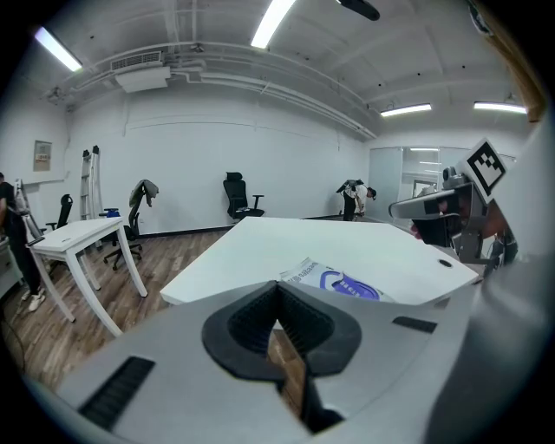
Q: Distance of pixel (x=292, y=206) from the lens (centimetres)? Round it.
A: 318 cm.
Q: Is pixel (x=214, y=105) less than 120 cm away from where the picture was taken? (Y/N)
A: N.
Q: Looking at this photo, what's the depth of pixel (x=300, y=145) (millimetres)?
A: 2836 mm.
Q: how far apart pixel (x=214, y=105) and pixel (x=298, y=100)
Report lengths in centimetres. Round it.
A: 167 cm.
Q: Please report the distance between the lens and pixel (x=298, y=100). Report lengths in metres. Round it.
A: 2.10 m.
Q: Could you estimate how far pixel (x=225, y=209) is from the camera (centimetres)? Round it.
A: 253 cm.
